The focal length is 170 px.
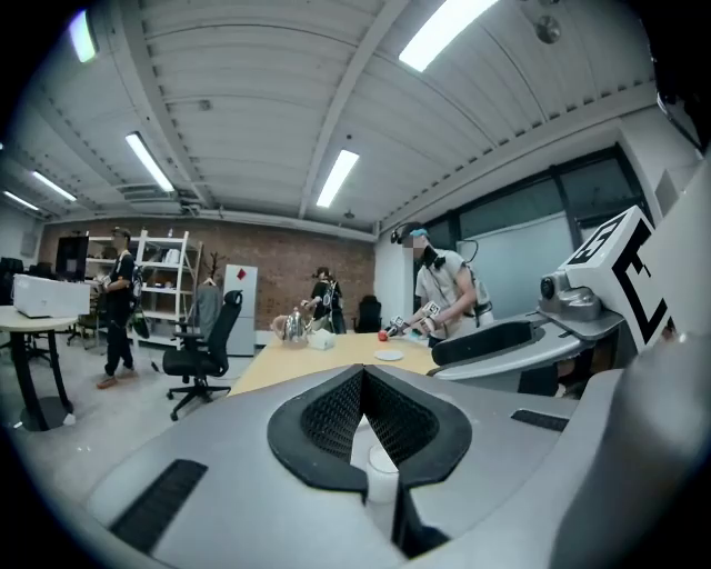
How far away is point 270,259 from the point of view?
10.205ft

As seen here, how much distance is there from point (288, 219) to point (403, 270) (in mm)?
2453

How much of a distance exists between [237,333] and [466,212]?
166.39 inches

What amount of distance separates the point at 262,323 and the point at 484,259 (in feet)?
12.960

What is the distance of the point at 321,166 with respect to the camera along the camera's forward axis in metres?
2.047

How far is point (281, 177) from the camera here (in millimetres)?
2207

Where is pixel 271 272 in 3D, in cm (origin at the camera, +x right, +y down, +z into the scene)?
(-176.8, -19.2, 310.8)

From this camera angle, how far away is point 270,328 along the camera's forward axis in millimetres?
3001

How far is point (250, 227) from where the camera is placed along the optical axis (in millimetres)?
2956

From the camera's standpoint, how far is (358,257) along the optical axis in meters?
3.987

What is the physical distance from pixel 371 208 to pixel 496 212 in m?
2.204

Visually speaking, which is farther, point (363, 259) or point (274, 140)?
point (363, 259)

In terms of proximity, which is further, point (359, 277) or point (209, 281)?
point (359, 277)

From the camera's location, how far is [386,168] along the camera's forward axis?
2078mm

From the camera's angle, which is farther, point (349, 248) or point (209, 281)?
point (349, 248)

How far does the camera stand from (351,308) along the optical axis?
379.8cm

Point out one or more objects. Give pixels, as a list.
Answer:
- cup (378, 461)

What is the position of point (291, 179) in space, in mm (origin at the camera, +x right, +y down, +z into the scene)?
(-1079, -1617, 2281)
